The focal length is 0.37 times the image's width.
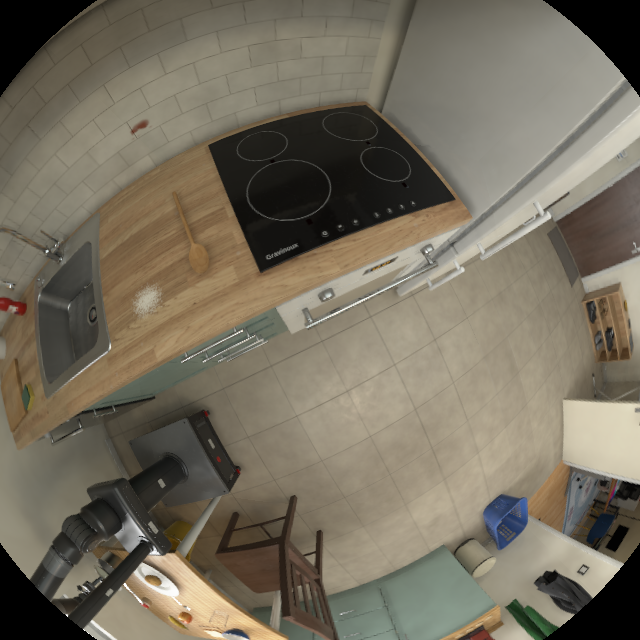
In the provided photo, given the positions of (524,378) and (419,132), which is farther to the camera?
(524,378)

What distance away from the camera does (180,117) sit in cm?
41.2

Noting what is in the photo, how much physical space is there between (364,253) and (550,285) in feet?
8.413

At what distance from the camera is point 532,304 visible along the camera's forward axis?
1533 mm

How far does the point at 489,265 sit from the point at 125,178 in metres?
2.294

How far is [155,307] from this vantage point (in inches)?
17.95

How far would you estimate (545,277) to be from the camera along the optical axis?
1603 mm

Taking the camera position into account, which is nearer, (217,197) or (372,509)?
(217,197)

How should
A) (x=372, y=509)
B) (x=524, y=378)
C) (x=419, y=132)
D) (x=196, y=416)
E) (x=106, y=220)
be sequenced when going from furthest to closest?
(x=524, y=378), (x=372, y=509), (x=196, y=416), (x=419, y=132), (x=106, y=220)

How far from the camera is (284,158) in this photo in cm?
53.3

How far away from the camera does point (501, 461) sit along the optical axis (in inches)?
51.01

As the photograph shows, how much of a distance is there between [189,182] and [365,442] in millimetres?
1527

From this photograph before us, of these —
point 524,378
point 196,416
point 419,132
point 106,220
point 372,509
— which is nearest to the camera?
point 106,220

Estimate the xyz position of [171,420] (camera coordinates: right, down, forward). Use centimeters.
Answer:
(-97.7, 66.1, 123.5)

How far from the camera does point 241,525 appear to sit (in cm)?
113.5

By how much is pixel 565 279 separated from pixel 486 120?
275.1 centimetres

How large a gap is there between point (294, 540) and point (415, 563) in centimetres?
109.7

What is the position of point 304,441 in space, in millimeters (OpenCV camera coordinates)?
(-93, 726, 1276)

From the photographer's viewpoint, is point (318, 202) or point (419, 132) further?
point (419, 132)

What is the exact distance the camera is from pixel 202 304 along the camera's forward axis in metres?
0.465

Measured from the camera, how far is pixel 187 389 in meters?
1.278

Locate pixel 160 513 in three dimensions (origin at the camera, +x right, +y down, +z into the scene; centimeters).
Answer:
(-124.7, 151.3, 108.2)

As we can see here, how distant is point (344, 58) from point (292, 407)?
1.632m
